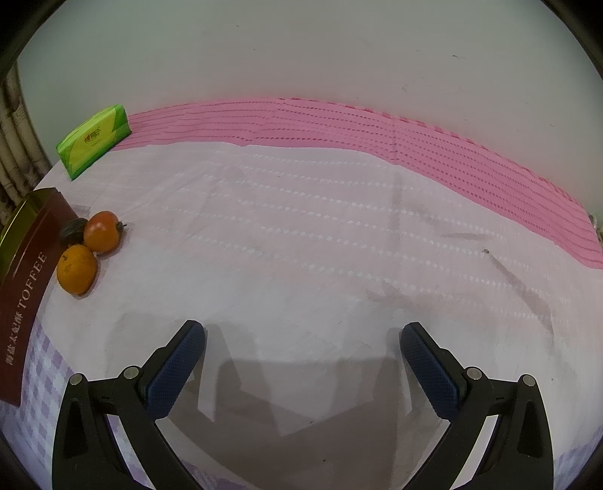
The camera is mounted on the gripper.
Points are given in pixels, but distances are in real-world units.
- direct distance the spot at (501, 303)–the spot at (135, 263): 25.0 cm.
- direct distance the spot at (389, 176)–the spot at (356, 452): 18.5 cm.
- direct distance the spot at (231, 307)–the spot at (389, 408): 9.4 cm.
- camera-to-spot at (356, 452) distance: 7.5 cm.
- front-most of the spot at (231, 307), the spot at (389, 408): The spot at (389, 408).
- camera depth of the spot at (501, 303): 11.1 cm.
